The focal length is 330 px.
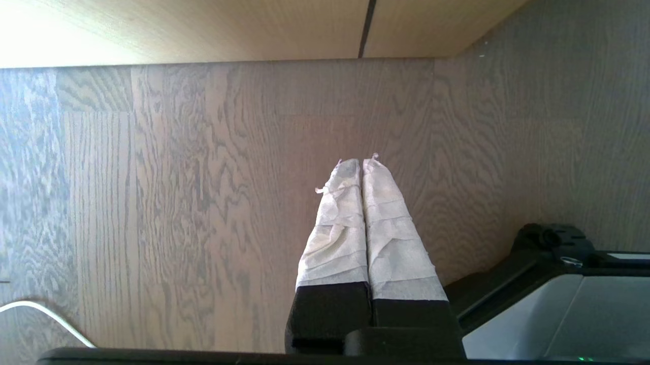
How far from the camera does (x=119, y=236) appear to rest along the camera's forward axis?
0.638 m

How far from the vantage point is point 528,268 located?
0.372m

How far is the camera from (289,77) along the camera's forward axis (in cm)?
58.0

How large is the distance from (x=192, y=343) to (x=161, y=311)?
0.299 ft

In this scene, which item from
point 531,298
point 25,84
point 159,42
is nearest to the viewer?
point 531,298

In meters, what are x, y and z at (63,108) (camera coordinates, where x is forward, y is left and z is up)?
(0.600, 0.479, 0.147)

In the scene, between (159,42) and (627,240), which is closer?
(159,42)

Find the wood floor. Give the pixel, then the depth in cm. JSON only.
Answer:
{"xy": [153, 203], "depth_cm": 62.0}

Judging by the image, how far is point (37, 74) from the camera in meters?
0.592

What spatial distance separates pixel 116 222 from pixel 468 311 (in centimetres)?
62.6

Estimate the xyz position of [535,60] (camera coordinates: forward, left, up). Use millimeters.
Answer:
(563, -362, 221)

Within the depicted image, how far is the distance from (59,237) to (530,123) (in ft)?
3.005

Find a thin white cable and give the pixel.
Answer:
[50, 312]

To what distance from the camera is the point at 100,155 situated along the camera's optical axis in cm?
61.2

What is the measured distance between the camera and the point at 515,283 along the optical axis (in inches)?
14.73

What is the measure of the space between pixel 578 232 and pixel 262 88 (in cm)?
52.7

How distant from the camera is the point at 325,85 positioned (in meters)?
0.580

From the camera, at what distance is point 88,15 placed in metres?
0.356

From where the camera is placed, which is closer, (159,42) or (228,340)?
(159,42)
